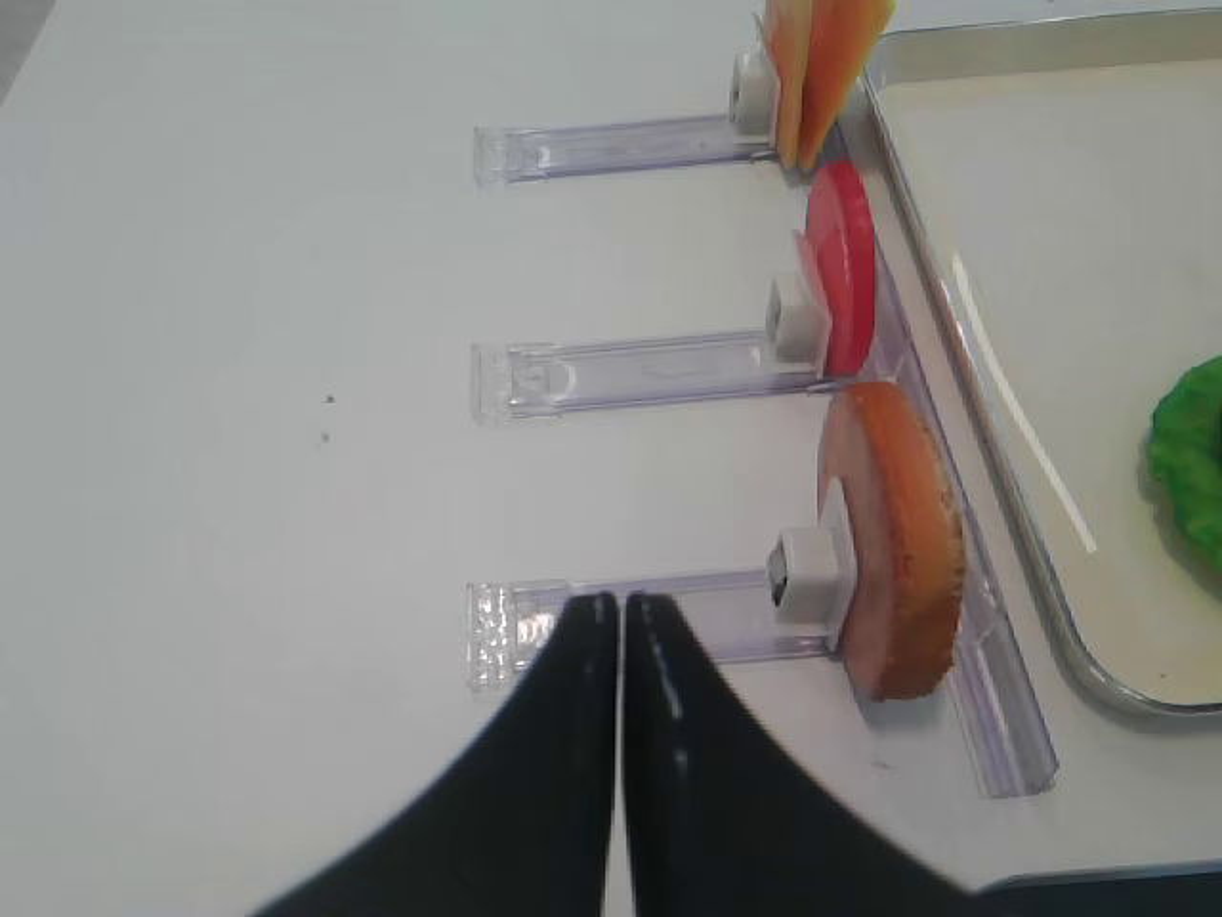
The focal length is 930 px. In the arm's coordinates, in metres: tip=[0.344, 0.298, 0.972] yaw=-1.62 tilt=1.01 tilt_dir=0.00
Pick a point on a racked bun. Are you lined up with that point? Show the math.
Racked bun: pixel (896, 539)
Spot straight below the gripper: (673, 907)
Gap right in the picture: about 0.068 m
Gap up in the picture: about 0.072 m
Picture right, in the arm's axes = (cos(yaw), sin(yaw)) = (cos(-1.62), sin(-1.62)) = (-0.049, -0.999)
Picture up, in the arm's axes = (-sin(yaw), cos(yaw)) = (0.999, -0.049)
Move = gap right * picture right + gap up * picture up = 0.068 * (-0.049, -0.999) + 0.072 * (0.999, -0.049) = (0.069, -0.071) m
New position = tip + move = (0.344, 0.298) + (0.069, -0.071) = (0.413, 0.227) m
Length of the move = sqrt(0.069^2 + (-0.071)^2) = 0.099 m
Lined up (within 0.02 m)? 0.099 >= 0.02, so no
